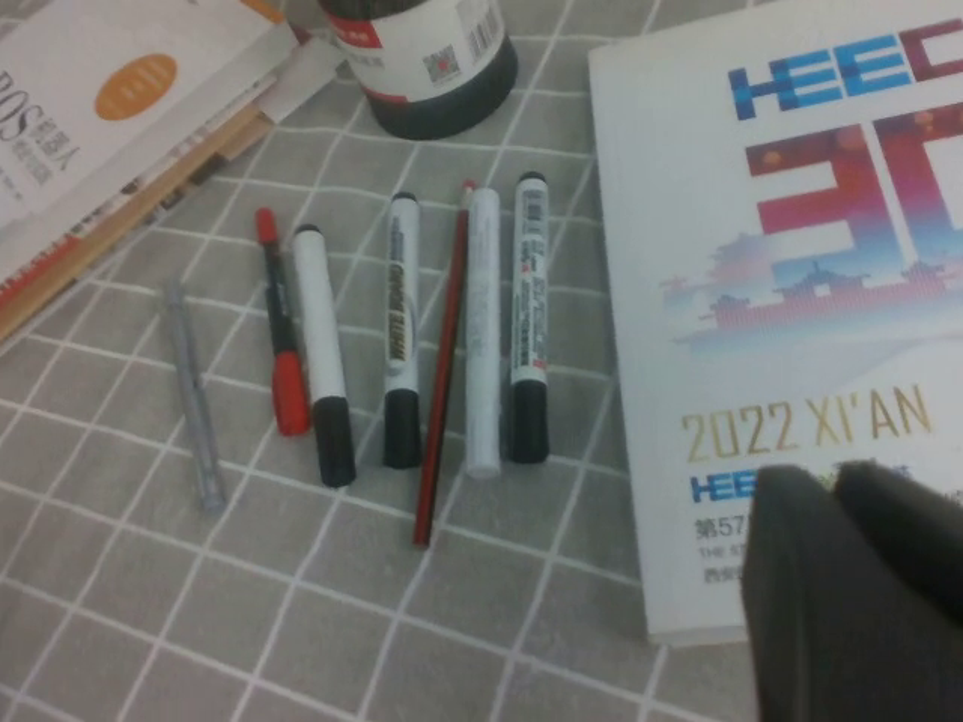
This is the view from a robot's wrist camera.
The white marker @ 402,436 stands 1.7 cm high.
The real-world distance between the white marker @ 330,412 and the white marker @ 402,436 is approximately 3.4 cm.
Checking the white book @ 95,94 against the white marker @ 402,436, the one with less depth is the white marker.
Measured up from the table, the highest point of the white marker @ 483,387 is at 1.6 cm.
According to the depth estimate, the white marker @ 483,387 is 37.0 cm from the camera.
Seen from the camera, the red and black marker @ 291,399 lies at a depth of 39.5 cm.
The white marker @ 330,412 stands 1.8 cm high.
